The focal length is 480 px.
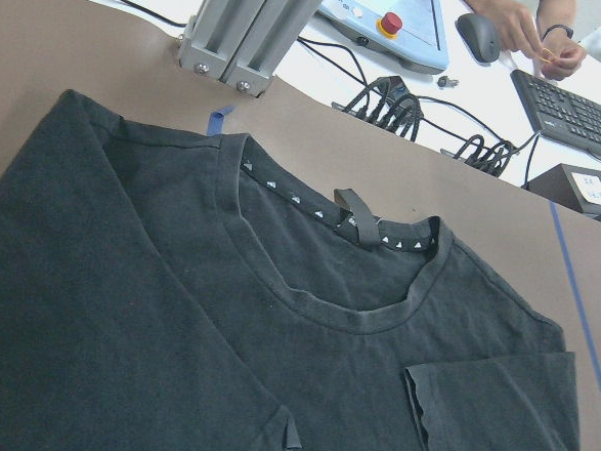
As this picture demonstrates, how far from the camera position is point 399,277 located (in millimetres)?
362

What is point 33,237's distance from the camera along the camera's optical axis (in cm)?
23.0

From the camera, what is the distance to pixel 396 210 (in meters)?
0.399

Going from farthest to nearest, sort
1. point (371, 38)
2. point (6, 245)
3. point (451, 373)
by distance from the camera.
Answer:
point (371, 38) → point (451, 373) → point (6, 245)

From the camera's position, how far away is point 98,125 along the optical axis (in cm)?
28.6

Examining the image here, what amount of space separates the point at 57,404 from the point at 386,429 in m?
0.189

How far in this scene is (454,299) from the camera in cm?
38.0

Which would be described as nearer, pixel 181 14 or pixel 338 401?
pixel 338 401

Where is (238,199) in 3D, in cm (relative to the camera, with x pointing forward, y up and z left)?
(30.9, 1.7, 4.1)

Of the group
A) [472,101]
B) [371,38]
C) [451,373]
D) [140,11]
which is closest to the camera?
[451,373]

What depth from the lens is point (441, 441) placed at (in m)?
0.314

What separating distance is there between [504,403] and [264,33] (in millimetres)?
313

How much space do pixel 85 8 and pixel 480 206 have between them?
0.375 m

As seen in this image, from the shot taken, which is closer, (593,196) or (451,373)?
(451,373)

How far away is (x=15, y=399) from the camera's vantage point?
0.678 ft

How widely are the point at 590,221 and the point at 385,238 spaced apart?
0.349 meters

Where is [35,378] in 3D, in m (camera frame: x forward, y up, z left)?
(0.215, -0.069, 0.120)

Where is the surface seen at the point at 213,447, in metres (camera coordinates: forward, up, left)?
(0.241, -0.112, 0.044)

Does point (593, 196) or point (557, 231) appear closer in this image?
point (557, 231)

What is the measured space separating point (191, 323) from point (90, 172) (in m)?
0.098

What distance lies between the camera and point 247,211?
1.036 feet

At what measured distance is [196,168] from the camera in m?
0.306

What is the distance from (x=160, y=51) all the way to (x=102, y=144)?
0.303 ft
